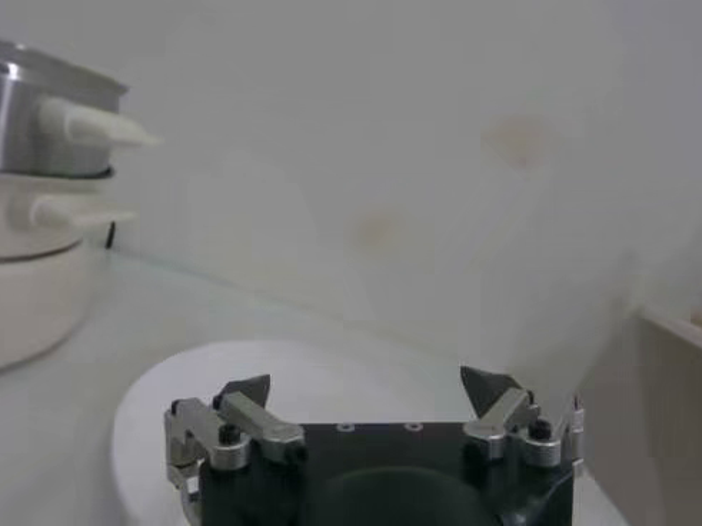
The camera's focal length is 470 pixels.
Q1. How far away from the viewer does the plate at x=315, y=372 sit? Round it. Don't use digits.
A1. forty-six centimetres

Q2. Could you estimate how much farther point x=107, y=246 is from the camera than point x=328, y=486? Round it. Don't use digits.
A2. fifty-four centimetres

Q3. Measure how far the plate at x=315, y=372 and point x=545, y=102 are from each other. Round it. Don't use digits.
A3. forty-six centimetres

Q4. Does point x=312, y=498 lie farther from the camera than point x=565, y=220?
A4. no

